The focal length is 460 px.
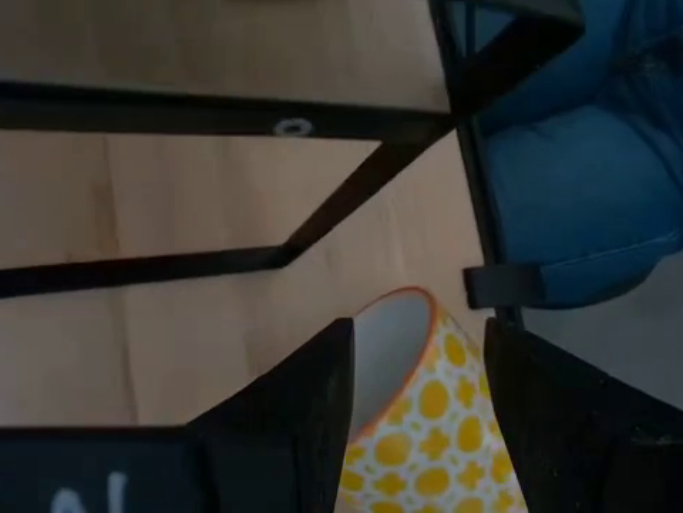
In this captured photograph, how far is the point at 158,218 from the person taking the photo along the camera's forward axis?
21.7 centimetres

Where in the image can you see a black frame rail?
(181,116)

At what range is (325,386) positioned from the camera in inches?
2.86

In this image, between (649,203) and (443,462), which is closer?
(443,462)

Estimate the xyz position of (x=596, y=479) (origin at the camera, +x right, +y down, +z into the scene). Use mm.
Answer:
(34, 30, 59)

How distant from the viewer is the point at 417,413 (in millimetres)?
151

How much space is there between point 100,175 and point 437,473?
7.31 inches

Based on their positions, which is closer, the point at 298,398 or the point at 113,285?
the point at 298,398

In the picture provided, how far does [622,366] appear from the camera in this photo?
1.269 metres

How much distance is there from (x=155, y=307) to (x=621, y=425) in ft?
0.634

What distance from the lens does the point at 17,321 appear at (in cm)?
19.0

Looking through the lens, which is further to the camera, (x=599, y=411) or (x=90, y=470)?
(x=599, y=411)

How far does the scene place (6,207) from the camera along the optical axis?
0.196 metres

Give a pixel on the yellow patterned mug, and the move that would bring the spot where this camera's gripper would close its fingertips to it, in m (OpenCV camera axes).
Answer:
[440,418], offset (0.013, 0.035, 0.045)

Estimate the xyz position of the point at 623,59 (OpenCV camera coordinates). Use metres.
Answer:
(0.306, -0.214, 0.472)

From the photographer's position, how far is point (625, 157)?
0.429m

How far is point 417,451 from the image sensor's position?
0.501 feet

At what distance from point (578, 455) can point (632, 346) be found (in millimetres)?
1510

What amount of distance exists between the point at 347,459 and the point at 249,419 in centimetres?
10.5
